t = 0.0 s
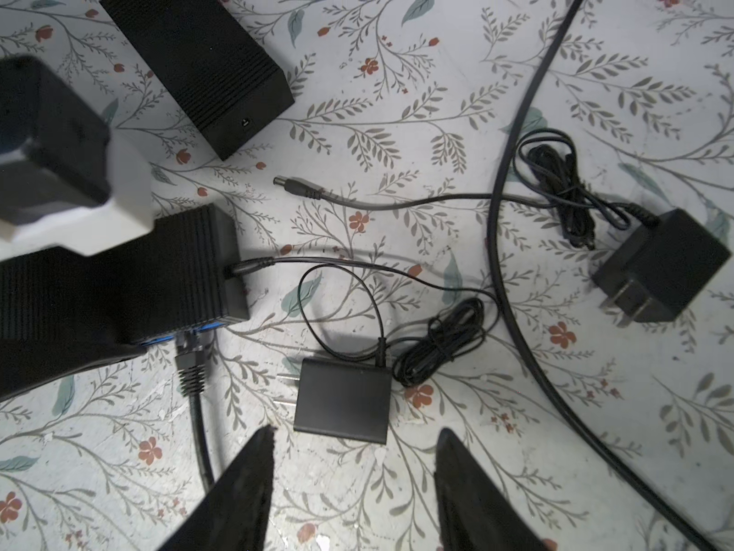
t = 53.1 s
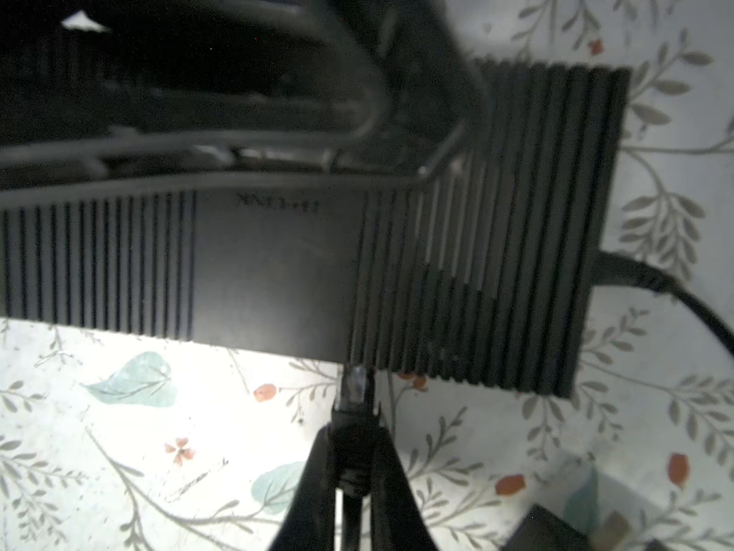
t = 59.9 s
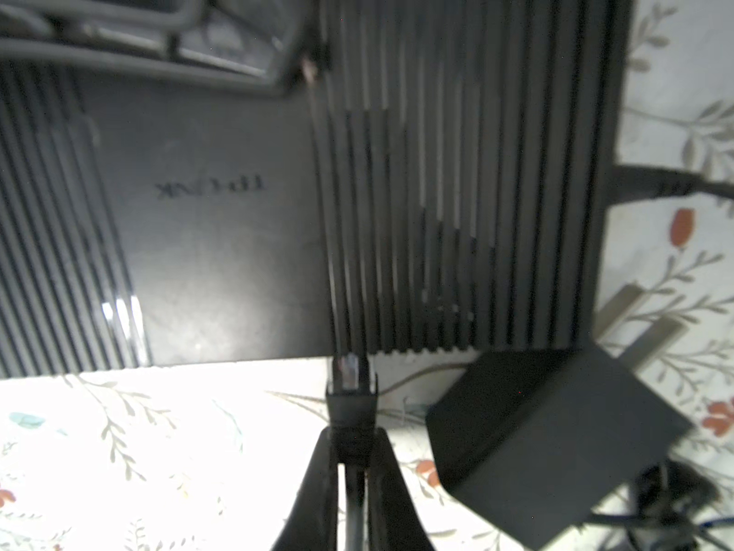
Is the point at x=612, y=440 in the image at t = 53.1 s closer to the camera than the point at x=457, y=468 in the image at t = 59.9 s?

No.

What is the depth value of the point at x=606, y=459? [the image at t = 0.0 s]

About 17.4cm.

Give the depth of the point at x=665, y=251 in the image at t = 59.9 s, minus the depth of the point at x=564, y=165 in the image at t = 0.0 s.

-11.2cm.

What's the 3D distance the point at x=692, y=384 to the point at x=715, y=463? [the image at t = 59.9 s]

About 3.2cm.

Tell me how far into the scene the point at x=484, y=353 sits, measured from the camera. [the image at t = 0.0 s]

About 18.8cm.

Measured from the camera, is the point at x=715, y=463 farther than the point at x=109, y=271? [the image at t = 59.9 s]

Yes.

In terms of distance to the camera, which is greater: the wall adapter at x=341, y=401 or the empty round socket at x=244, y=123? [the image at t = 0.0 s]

The empty round socket.

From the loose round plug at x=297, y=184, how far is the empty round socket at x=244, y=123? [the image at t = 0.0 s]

About 5.7cm.

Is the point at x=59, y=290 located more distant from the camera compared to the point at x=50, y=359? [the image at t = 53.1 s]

No.

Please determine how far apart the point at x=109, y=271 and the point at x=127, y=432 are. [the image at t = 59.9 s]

About 7.2cm.

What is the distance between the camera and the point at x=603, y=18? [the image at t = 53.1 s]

About 8.5cm.

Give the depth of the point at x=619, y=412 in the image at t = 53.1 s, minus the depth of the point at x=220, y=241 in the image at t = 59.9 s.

3.9cm.

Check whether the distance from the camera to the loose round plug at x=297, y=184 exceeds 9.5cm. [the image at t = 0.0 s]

Yes.

